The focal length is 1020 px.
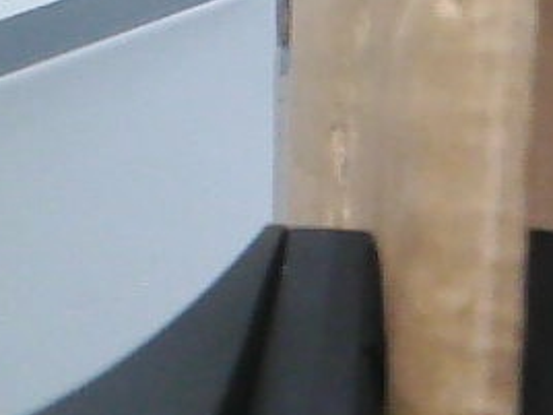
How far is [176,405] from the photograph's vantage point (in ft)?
0.261

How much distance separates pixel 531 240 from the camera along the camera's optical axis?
0.102 m

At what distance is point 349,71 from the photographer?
12.5cm

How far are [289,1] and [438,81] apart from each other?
0.618ft

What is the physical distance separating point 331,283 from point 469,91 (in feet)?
0.090

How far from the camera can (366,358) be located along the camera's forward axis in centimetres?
9.0

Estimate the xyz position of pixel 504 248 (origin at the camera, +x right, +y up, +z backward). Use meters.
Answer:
(0.018, -0.003, -0.080)

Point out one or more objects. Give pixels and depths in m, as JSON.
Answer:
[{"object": "box", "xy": [411, 34], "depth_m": 0.090}]

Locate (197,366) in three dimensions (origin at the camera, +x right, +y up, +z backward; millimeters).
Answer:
(-6, -13, -86)

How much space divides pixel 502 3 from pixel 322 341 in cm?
3.4

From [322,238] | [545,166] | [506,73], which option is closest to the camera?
[506,73]

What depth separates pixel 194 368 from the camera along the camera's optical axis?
0.086 m

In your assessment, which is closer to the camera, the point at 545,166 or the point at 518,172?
the point at 518,172

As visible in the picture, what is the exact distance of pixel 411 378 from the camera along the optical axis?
3.48 inches

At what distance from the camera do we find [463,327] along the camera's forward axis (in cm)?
8.2

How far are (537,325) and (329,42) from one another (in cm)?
6.2

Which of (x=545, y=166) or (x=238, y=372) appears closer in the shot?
(x=238, y=372)

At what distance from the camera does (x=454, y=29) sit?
8.1 centimetres
